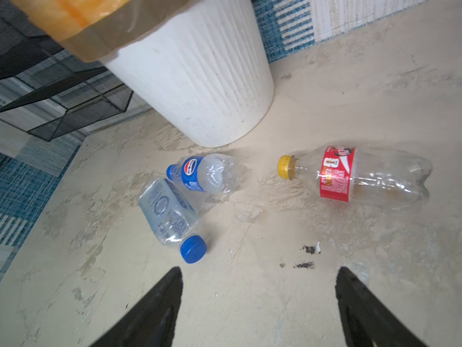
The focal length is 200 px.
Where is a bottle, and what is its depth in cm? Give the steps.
Location: (381, 177)
Endpoints: (350, 202), (357, 148)
Span in pixels = √((357 − 350)² + (202 − 148)²) = 54 px
Physical span ≈ 5.6 cm
Distance = focal length × physical span ÷ span in pixels = 200 × 5.6 ÷ 54 = 20.7 cm
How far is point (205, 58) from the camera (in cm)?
25.3
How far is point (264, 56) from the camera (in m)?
0.35
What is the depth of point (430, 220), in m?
0.21
